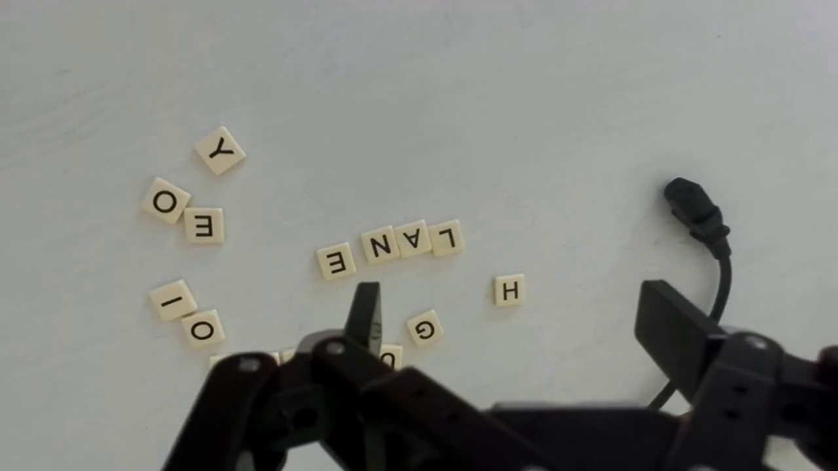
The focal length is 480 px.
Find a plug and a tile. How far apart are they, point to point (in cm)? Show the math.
Plug: at (696, 211), depth: about 28.2 cm
Tile: at (167, 198), depth: about 24.5 cm
Difference across the image: about 29.1 cm
Depth difference = 28.2 - 24.5 = 3.7 cm
Distance = sqrt(difference across the image^2 + depth difference^2) = sqrt(29.1^2 + 3.7^2) = 29.3 cm
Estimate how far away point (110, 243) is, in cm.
24.8
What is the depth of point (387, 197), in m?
0.269
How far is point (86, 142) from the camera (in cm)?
23.5
